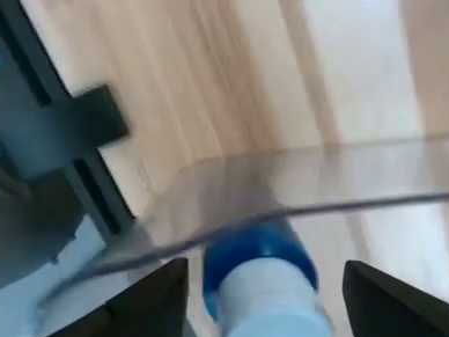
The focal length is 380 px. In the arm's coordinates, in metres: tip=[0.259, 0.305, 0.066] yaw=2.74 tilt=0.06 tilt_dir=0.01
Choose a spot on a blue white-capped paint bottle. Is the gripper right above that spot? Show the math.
Blue white-capped paint bottle: at (259, 319)
Where the gripper would land: (267, 273)
Gap right in the image ≈ -0.002 m
Gap up in the image ≈ 0.008 m, ignoring height (the point only appears below the landing spot because of the viewpoint)
Image right, in the arm's axes = (cos(yaw), sin(yaw)) = (cos(2.74), sin(2.74)) = (-0.920, 0.391)
Image up, in the arm's axes = (-sin(yaw), cos(yaw)) = (-0.391, -0.920)
Move = gap right * image right + gap up * image up = -0.002 * (-0.920, 0.391) + 0.008 * (-0.391, -0.920) = (-0.001, -0.008) m
New position = tip + move = (0.259, 0.305) + (-0.001, -0.008) = (0.258, 0.297) m
Length of the move = sqrt((-0.001)^2 + (-0.008)^2) = 0.008 m
Lined up (within 0.02 m)? 0.008 < 0.02, so yes
